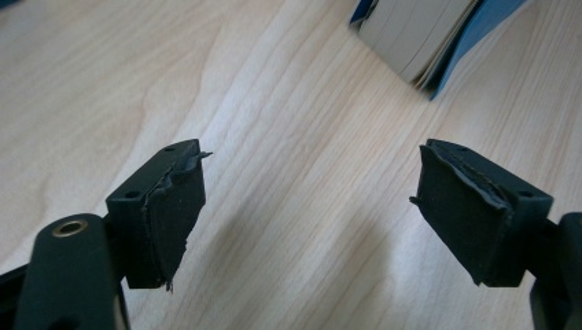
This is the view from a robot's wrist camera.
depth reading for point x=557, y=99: 14.9cm
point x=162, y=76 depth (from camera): 14.5cm
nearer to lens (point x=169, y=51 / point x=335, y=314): Point x=335, y=314
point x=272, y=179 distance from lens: 12.5cm
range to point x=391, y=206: 12.2cm
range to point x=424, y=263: 11.2cm
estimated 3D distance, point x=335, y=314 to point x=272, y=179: 5.6cm
